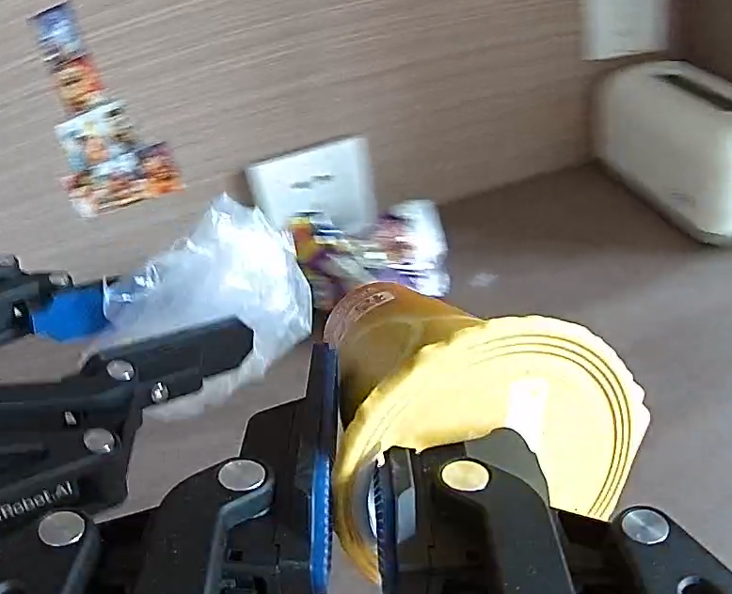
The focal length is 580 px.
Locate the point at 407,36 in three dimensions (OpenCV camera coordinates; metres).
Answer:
(0.032, -0.191, 0.394)

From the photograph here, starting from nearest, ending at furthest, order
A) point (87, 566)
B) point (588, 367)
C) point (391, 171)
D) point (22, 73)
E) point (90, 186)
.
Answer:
point (87, 566) → point (588, 367) → point (22, 73) → point (90, 186) → point (391, 171)

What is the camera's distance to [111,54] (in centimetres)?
34.3

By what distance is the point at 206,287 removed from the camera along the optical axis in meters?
0.183

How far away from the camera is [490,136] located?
464 millimetres

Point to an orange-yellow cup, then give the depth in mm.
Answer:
[449,387], 94 mm

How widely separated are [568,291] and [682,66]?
9.76 inches

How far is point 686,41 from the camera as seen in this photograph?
0.440m

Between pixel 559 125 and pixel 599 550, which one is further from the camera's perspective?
pixel 559 125

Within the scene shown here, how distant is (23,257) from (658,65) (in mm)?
571

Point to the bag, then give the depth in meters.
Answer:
[223, 284], 0.183 meters

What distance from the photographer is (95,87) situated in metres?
0.354

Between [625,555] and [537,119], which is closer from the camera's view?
[625,555]

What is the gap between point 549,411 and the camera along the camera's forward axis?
0.337ft

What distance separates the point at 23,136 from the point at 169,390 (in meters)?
0.320

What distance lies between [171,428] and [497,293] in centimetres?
23.6

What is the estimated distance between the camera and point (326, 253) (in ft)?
1.135

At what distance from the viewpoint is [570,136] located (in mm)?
485

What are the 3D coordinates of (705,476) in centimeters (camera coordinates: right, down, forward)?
(17.7, 10.0, 25.7)
